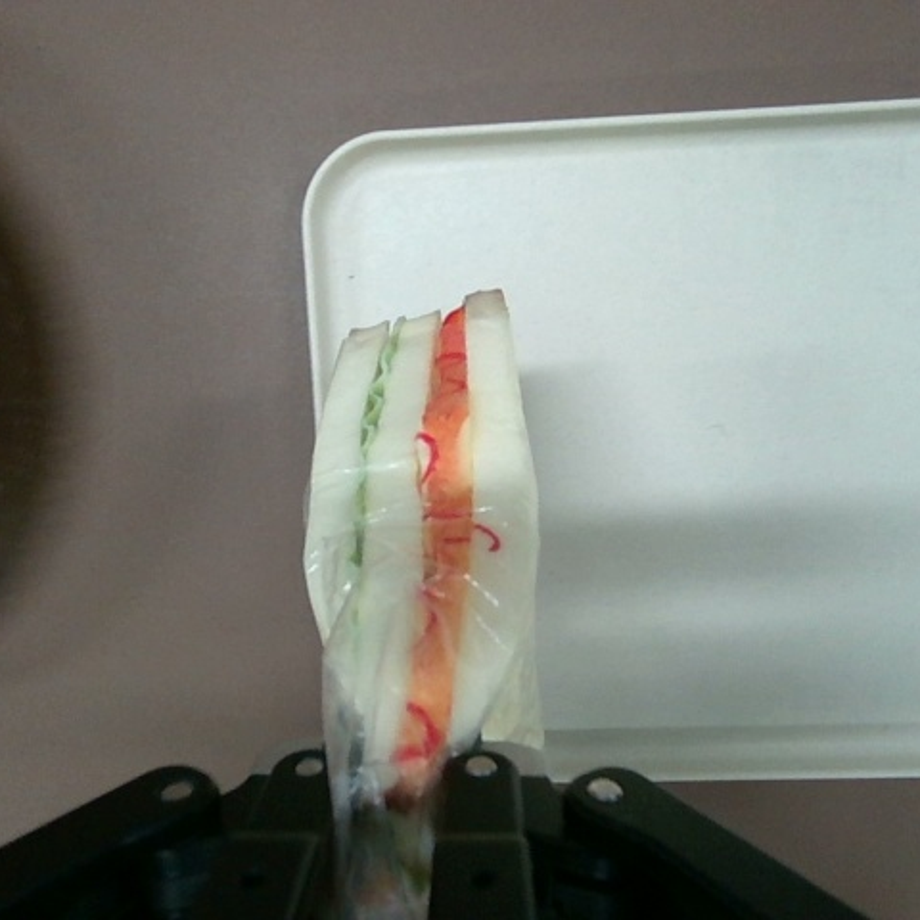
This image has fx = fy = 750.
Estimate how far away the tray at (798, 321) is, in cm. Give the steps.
Physical span ≈ 26.7 cm
Edges: (691, 114), (701, 777)
Apparent span = √((701 - 691)² + (777 - 114)²) = 663 px
Depth = focal length · physical span / apparent span = 750 · 26.7 / 663 = 30.2 cm
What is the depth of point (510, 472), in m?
0.16
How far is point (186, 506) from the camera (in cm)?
31.7
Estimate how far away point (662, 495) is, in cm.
30.3
